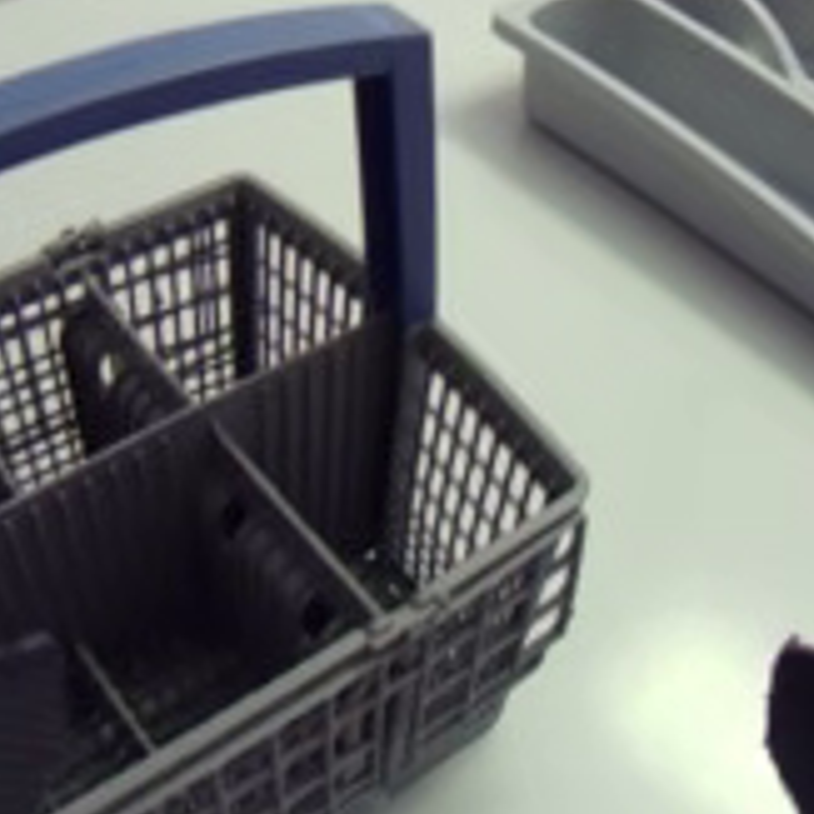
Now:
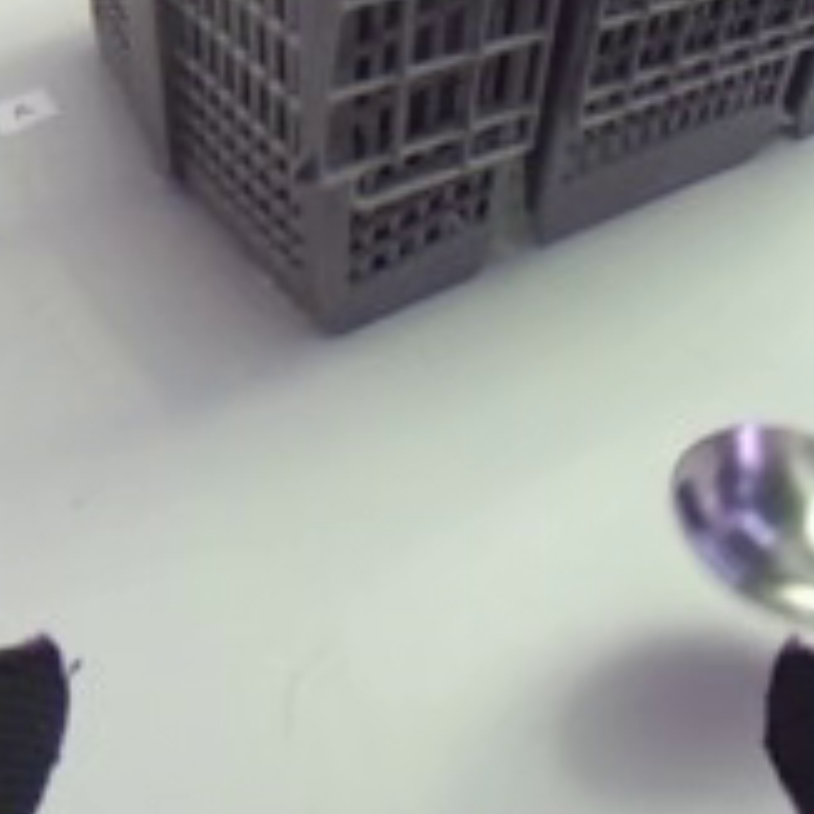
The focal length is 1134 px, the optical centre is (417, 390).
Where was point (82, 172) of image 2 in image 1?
out of view
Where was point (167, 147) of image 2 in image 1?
out of view
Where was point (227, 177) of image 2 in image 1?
out of view
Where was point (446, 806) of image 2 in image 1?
out of view
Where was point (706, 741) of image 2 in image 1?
out of view
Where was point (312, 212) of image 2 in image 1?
out of view
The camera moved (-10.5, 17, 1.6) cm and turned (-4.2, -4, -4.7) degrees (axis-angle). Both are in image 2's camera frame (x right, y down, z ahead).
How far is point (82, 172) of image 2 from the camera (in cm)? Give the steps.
Same point in image 1: out of view, so can't triangulate
Estimated depth ≈ 28.9 cm
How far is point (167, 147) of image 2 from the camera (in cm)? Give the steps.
Same point in image 1: out of view, so can't triangulate
Estimated depth ≈ 26.4 cm
